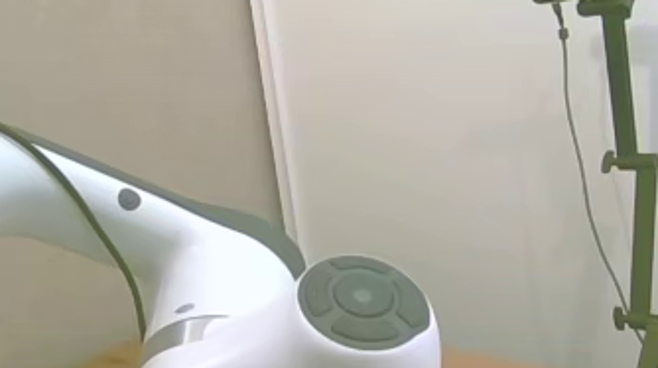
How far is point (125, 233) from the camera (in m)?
0.48
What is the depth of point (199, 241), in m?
0.49
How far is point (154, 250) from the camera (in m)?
0.49
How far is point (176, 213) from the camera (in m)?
0.49
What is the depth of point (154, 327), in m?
0.46
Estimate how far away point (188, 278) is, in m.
0.47
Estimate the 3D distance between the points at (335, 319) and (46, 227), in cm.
19.1
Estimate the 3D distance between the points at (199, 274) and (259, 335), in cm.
7.8
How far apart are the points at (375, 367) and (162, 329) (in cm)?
13.3
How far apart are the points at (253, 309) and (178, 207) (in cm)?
10.3
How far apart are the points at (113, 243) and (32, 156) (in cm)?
7.8
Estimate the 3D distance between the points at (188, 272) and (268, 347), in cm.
9.6
